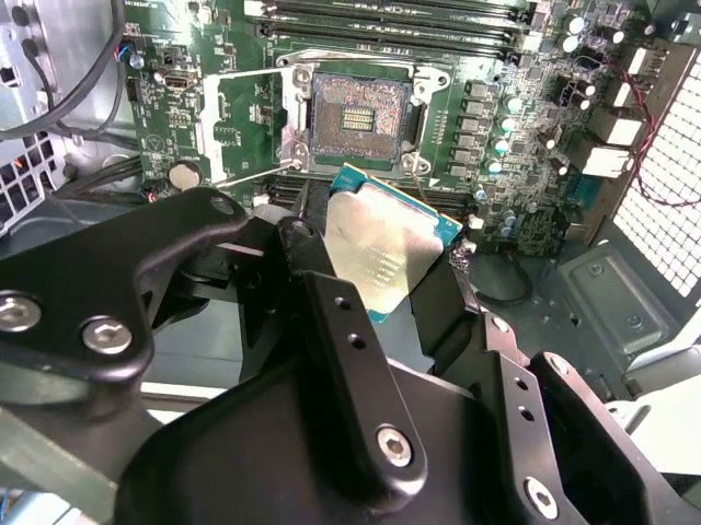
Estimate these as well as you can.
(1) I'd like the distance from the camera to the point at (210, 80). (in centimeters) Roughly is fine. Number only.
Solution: 21
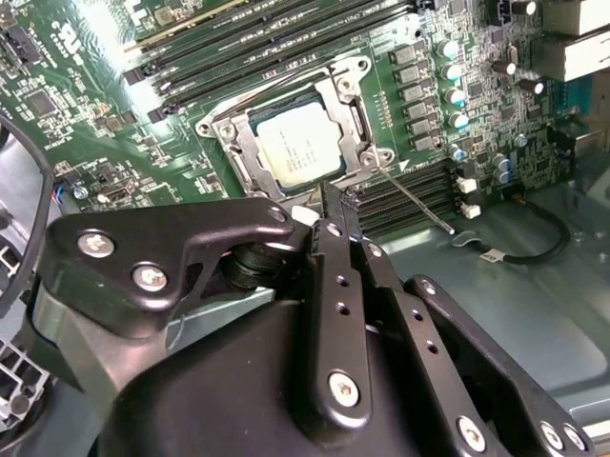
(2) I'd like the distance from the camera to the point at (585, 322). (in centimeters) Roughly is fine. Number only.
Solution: 18
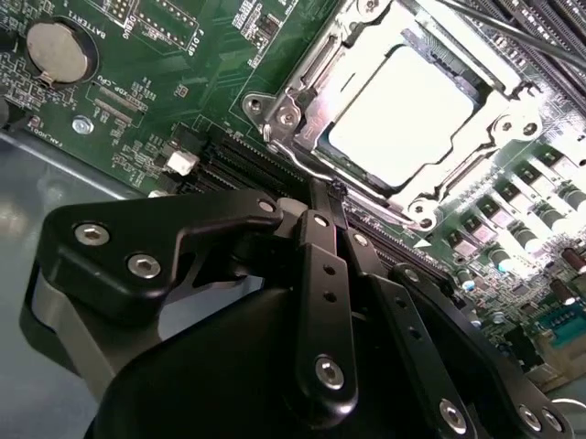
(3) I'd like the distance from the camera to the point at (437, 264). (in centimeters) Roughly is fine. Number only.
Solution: 18
